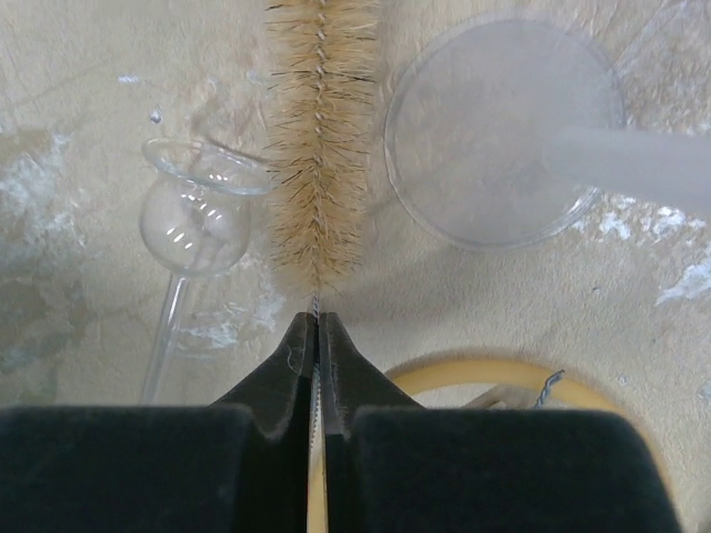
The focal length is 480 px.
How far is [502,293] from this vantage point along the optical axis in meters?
0.150

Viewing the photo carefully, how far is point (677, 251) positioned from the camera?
144 millimetres

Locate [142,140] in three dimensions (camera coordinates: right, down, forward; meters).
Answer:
(-0.064, -0.038, 0.141)

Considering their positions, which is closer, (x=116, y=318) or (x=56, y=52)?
(x=56, y=52)

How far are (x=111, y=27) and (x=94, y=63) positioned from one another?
12 mm

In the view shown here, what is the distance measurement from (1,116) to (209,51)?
0.229 ft

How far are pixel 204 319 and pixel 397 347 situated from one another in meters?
0.064

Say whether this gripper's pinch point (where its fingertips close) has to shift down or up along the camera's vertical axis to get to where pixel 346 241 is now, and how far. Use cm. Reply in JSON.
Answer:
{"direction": "up", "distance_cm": 2.5}

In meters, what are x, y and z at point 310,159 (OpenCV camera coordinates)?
(-0.013, -0.031, 0.139)

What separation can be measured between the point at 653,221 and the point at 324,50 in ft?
0.341

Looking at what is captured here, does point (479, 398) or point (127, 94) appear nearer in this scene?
point (127, 94)

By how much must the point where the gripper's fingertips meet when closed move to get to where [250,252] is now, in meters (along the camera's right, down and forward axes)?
(-0.021, -0.022, 0.001)

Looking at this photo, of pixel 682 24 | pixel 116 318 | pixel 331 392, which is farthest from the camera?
pixel 116 318

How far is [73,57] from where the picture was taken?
13.5 cm

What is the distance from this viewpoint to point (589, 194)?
5.53 inches

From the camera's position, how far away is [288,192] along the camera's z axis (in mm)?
143

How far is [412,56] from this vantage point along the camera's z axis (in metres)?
0.132

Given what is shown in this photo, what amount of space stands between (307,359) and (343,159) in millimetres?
62

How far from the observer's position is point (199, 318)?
0.157 meters

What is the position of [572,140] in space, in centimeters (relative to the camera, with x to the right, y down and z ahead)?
(5.9, -3.4, 13.6)

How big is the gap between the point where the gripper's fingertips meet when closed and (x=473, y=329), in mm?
49

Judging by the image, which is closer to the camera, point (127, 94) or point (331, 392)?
point (331, 392)

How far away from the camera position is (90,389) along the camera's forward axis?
0.167 m

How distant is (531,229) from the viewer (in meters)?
0.144

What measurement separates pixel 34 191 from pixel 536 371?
0.558ft

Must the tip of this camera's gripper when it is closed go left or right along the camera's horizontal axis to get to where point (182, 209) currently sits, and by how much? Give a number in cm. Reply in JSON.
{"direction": "left", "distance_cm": 4.2}

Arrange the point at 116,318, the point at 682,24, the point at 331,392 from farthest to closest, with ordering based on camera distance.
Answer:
the point at 116,318, the point at 682,24, the point at 331,392
